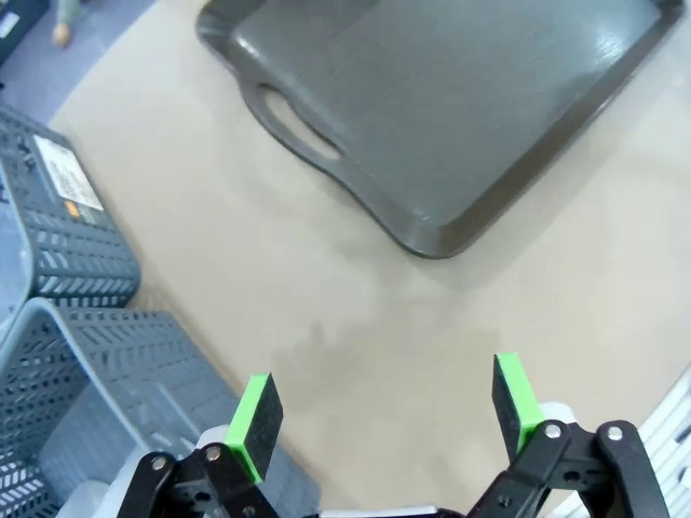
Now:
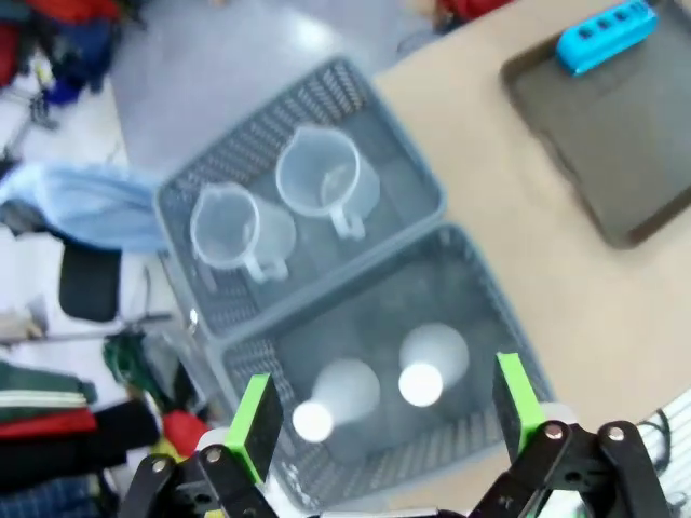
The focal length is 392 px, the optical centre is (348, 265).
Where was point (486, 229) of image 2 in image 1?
[201, 273]
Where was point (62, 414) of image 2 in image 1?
out of view
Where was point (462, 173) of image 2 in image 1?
[161, 193]
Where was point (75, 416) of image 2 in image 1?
out of view
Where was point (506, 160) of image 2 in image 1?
[220, 155]
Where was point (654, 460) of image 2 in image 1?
hidden
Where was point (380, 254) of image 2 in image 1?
out of view
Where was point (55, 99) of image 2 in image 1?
out of view
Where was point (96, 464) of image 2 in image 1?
out of view
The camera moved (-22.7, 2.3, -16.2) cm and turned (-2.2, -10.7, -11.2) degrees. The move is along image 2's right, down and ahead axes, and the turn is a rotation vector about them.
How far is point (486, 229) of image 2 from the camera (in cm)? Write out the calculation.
Same point in image 1: (201, 273)
Lens distortion: too large to triangulate
Depth by eye ≈ 46.4 cm
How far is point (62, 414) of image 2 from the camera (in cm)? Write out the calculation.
Same point in image 1: out of view, so can't triangulate
Depth by eye ≈ 89.2 cm
